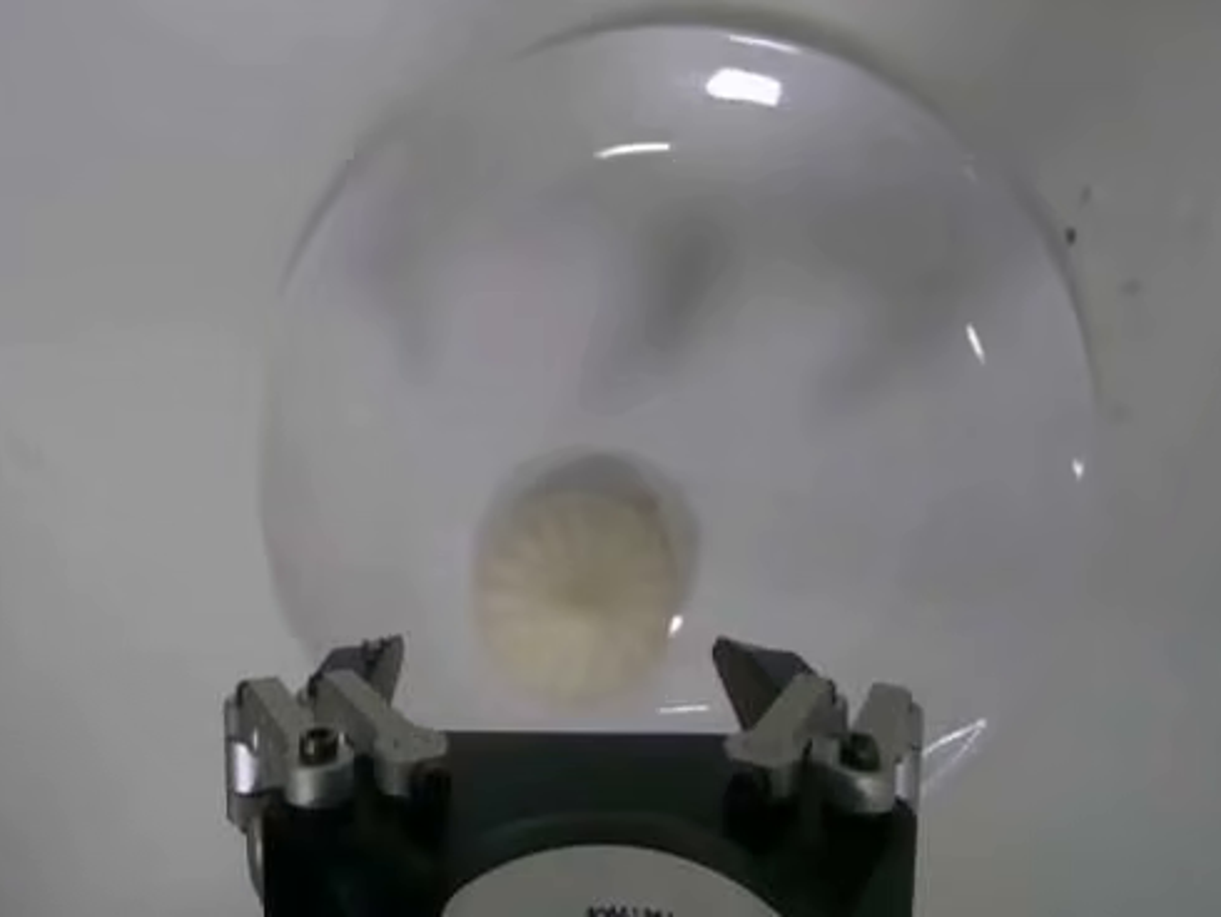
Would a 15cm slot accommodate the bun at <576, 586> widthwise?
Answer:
Yes.
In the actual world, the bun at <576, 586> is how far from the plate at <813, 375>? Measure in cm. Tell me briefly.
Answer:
Around 12.5cm.
